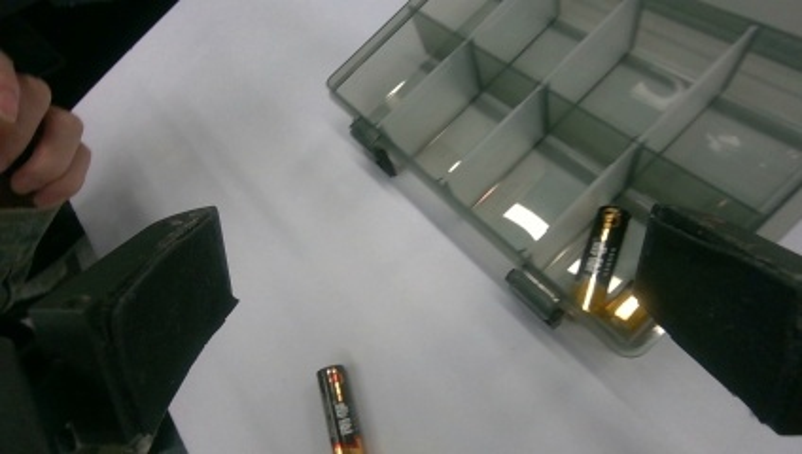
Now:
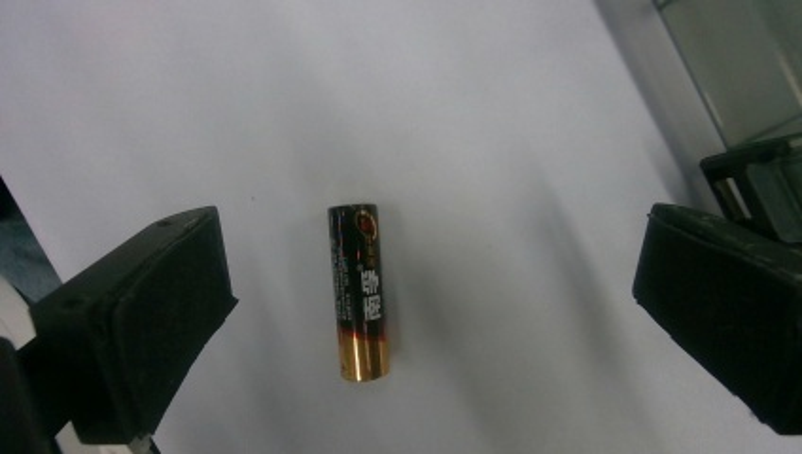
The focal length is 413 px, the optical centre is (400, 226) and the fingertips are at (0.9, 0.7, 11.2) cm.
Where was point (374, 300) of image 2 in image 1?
[346, 421]
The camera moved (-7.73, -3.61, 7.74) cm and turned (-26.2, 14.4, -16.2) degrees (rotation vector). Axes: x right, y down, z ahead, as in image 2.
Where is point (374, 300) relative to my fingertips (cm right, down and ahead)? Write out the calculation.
In image 1: (346, 421)
Lens distortion: small
With the camera's turn undone = (346, 421) rotated by (26.2, -14.4, 16.2) degrees = (218, 191)
Disparity in x = 218 − 374 = -156 px
Pixels from centre = 218 − 400 = -182 px
Depth = (focal length × move right − pixels from centre × move ahead) ÷ disparity = (413 × (-7.73) − (-182) × 7.74) ÷ (-156) = (-3192.49 − (-1408.68)) ÷ (-156) = -1783.81 ÷ (-156) = 11.4 cm
Right of the camera = (x − centre x) × depth ÷ focal length = (374 − 400) × 11.4 ÷ 413 = -0.7 cm
Down from the camera = (y − centre y) × depth ÷ focal length = (300 − 226) × 11.4 ÷ 413 = 2.0 cm
From the fingertips = (right, down, depth) − fingertips = (-0.7, 2.0, 11.4) − (0.9, 0.7, 11.2) = (-1.6, 1.3, 0.2) cm
Would closing now pinch that exact spot? maybe
